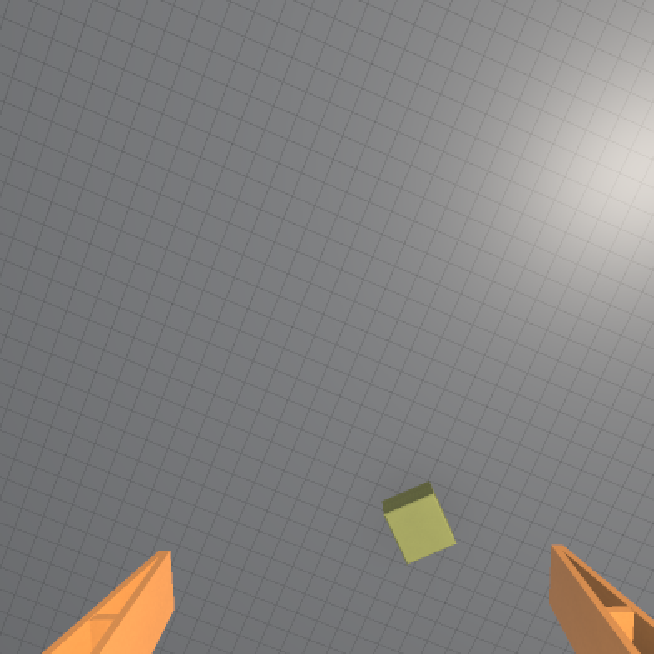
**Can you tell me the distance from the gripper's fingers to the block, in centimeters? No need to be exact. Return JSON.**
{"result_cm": 16}

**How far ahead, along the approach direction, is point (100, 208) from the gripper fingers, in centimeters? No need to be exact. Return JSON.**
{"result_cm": 17}

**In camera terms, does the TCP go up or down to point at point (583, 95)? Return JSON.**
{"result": "up"}

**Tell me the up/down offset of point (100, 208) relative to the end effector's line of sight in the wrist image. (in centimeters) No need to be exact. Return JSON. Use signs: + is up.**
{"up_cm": 12}

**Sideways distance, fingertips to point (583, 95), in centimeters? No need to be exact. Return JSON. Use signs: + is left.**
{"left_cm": -12}

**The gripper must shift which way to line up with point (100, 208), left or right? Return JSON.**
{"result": "left"}

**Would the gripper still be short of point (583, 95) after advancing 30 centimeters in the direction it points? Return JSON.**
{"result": false}

